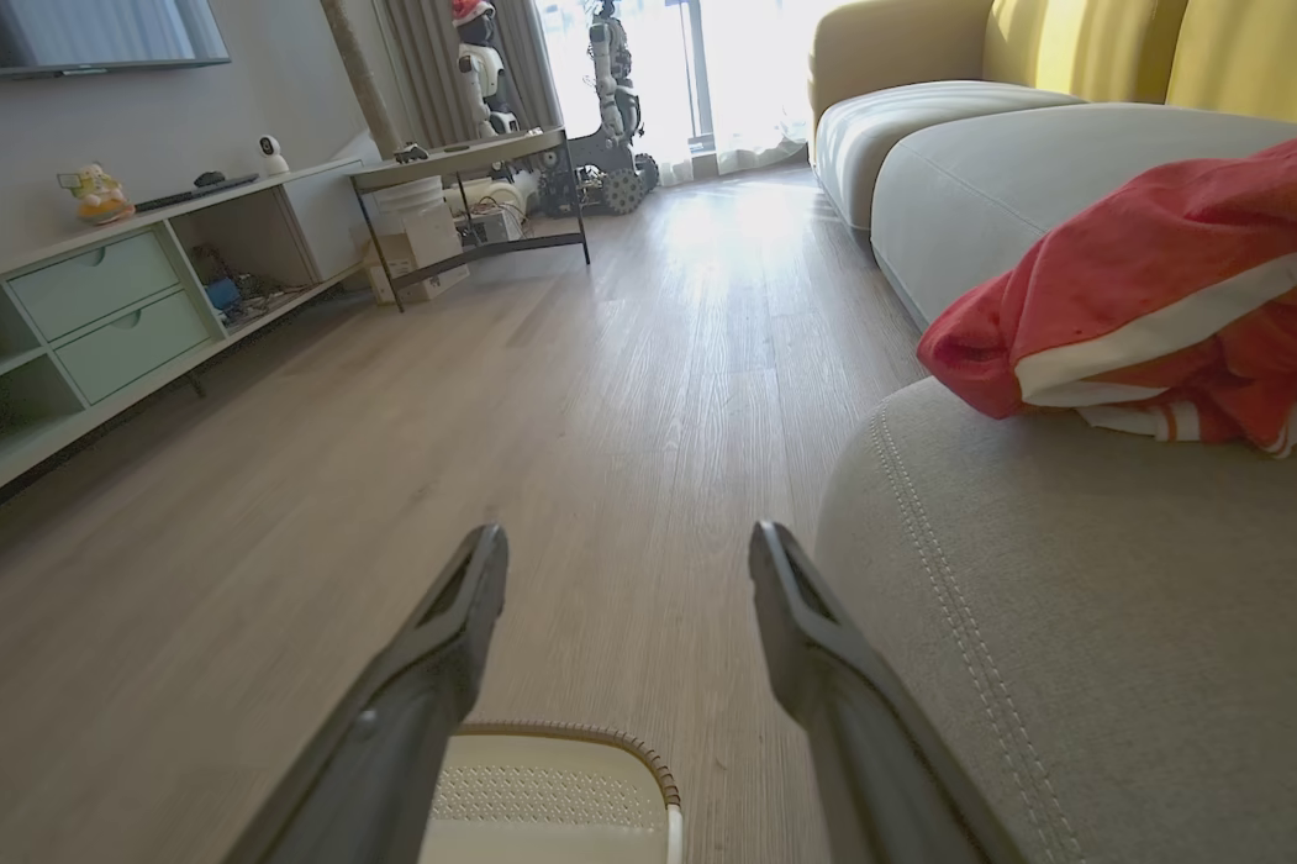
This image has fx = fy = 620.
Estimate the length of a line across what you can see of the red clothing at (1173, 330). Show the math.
Actual span ≈ 12.1 cm
Edge pixels: (1138, 177), (1199, 439)
Apparent span = √((1199 - 1138)² + (439 - 177)²) = 269 px
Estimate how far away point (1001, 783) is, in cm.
21.8
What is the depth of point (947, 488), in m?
0.340
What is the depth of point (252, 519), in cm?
118.6
